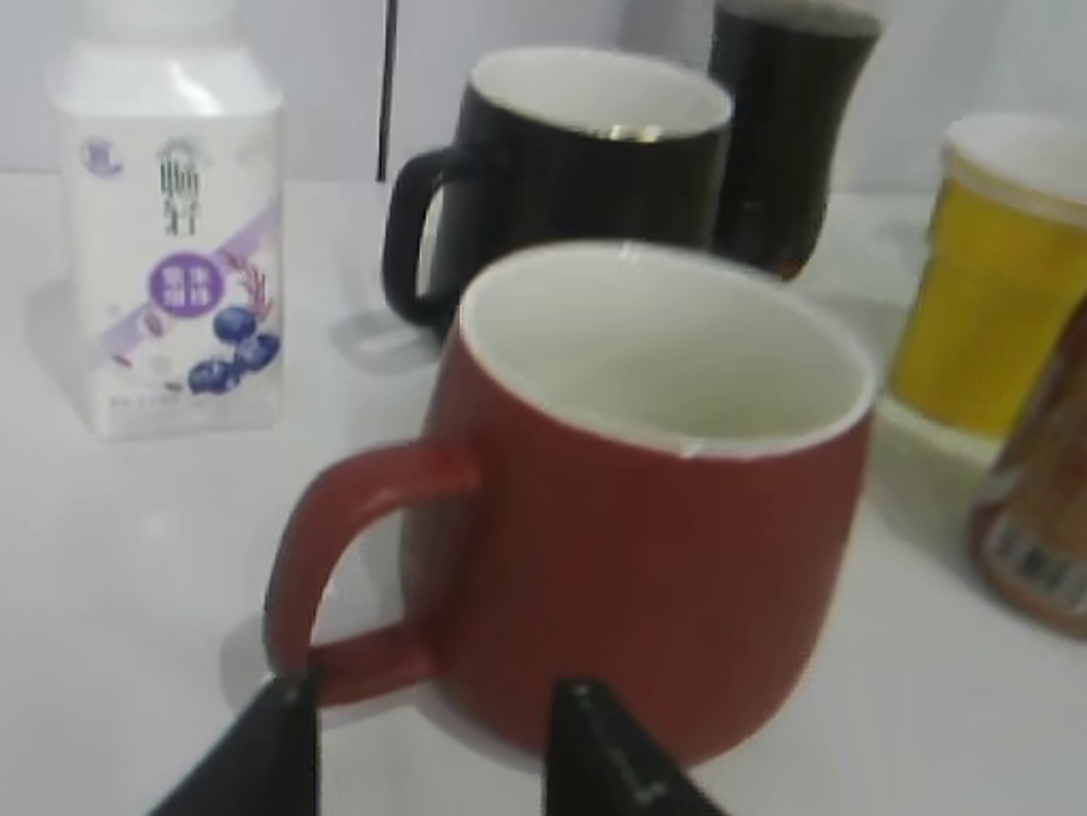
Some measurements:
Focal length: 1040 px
Input: Guess how far the bottle at column 162, row 96 is from the lens. (Unit: inches) Use a full sentence.
Output: In this image, the depth of the bottle at column 162, row 96 is roughly 9.6 in.
Input: Test: the cup at column 628, row 486 width greater than 2 in? Write 1 for yes and 0 for no.
Output: 1
